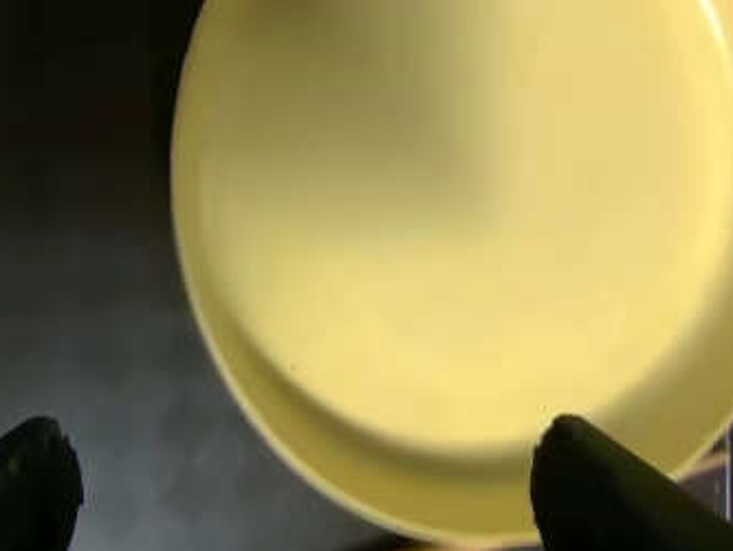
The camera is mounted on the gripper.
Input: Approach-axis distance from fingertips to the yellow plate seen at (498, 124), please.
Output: Close to 11.3 centimeters.
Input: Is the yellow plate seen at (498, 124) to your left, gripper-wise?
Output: no
